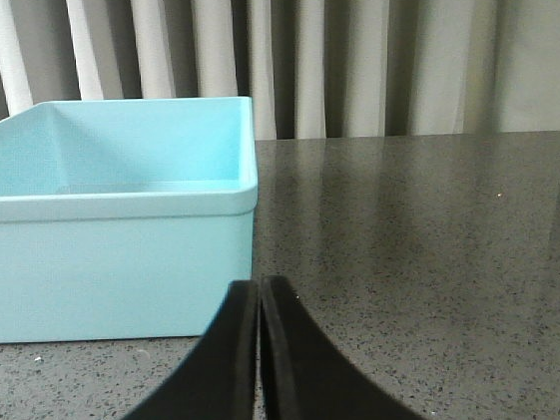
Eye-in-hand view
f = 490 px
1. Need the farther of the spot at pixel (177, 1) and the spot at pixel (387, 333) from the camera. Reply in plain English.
The spot at pixel (177, 1) is further.
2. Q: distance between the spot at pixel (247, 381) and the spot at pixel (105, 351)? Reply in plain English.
About 10.2 inches.
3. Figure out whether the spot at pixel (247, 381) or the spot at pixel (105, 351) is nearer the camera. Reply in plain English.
The spot at pixel (247, 381), by the look of it.
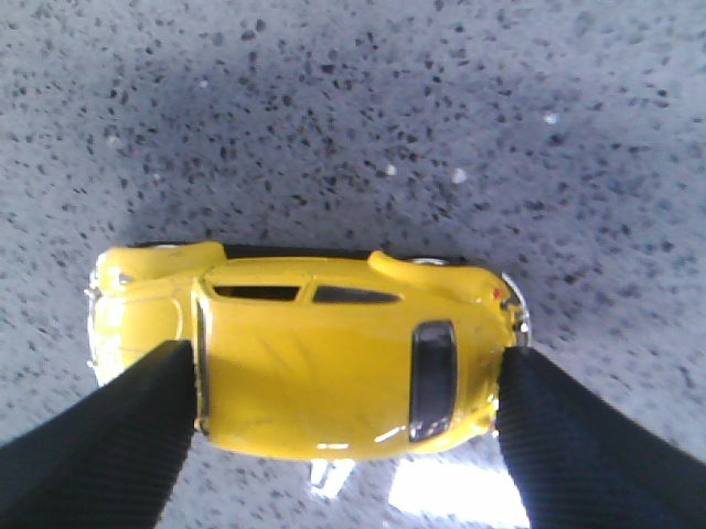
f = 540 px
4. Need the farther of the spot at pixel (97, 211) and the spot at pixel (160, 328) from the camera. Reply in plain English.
The spot at pixel (97, 211) is further.
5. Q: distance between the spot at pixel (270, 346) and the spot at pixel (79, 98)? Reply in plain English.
About 3.9 inches.
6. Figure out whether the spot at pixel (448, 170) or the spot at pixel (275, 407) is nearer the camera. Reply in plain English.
The spot at pixel (275, 407), by the look of it.
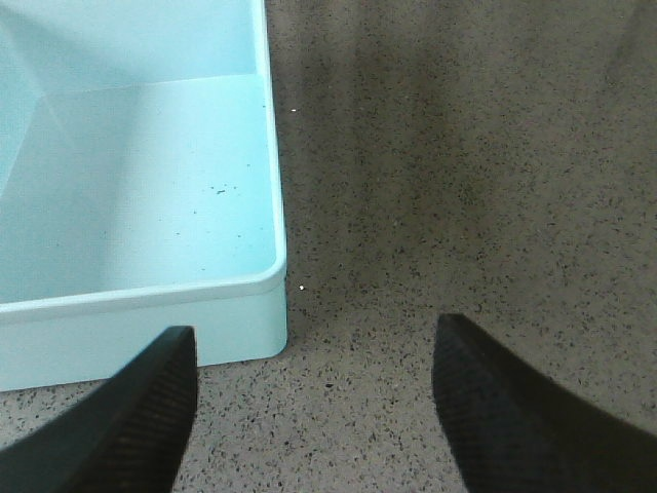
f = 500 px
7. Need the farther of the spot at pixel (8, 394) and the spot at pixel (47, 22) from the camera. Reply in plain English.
The spot at pixel (47, 22) is further.
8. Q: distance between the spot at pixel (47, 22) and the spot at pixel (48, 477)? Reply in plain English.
About 18.7 inches.
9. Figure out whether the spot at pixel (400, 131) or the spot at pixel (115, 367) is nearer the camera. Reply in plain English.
The spot at pixel (115, 367), by the look of it.
